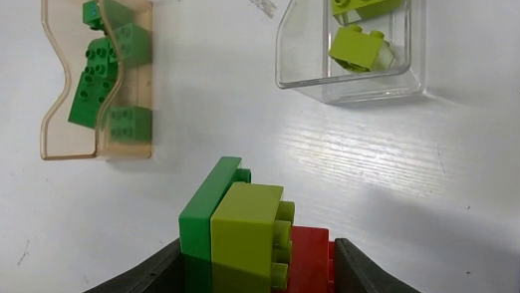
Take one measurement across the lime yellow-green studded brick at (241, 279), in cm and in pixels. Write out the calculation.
True size ≈ 2.3 cm
Edges: (213, 277), (286, 283)
Size in pixels = √((286 - 213)² + (283 - 277)²) = 73 px
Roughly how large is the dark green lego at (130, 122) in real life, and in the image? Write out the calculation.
True size ≈ 3.2 cm
Edges: (130, 107), (130, 143)
Size in pixels = 143 - 107 = 36 px
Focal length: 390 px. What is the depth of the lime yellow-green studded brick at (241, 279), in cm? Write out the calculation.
Distance from the camera = focal length · true size / size in pixels = 390 · 2.3 / 73 = 12.3 cm
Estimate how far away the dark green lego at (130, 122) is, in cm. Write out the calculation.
Distance from the camera = focal length · true size / size in pixels = 390 · 3.2 / 36 = 34.7 cm
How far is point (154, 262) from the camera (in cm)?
11.4
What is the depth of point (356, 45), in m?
0.246
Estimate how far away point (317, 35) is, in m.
0.295
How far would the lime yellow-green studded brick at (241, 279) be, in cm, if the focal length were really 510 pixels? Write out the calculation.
Distance from the camera = focal length · true size / size in pixels = 510 · 2.3 / 73 = 16.1 cm
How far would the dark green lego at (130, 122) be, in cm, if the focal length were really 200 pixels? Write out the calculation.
Distance from the camera = focal length · true size / size in pixels = 200 · 3.2 / 36 = 17.8 cm
